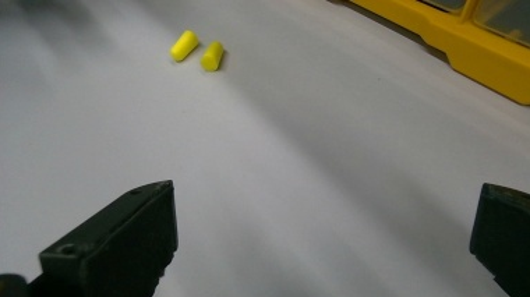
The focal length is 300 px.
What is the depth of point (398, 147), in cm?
17.1
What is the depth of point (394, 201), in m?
0.151
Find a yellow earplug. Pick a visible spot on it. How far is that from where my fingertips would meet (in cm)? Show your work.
Where the fingertips would meet: pixel (316, 185), depth ≈ 11.2 cm
Yellow earplug: pixel (187, 42), depth ≈ 22.7 cm
Forward = object depth − fingertip depth = 22.7 − 11.2 = 11.5 cm
Right of the fingertips ≈ -8.8 cm
Down from the fingertips ≈ -10.0 cm
Straight-line distance = √(forward² + right² + down²) = √(11.5² + (-8.8)² + (-10.0)²) = 17.6 cm
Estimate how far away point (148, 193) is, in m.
0.081
